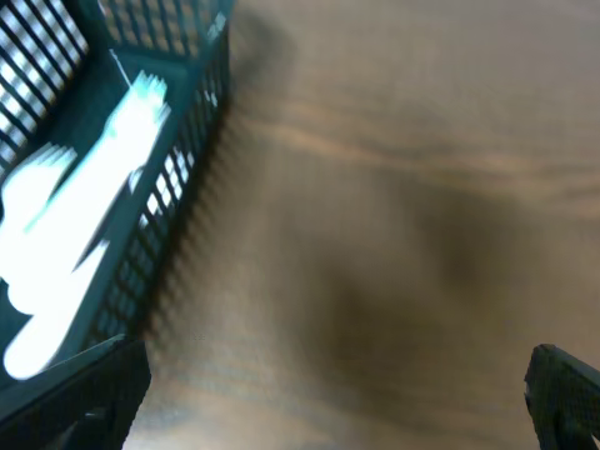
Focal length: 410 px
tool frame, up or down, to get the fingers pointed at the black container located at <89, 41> For pointing at the black container located at <89, 41>, the required vertical shift in the gripper's own frame is up.
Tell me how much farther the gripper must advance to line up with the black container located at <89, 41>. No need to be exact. The fingertips would draw level with the black container located at <89, 41> after a forward move of 0.25 metres.
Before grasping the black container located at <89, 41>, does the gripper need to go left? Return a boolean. true
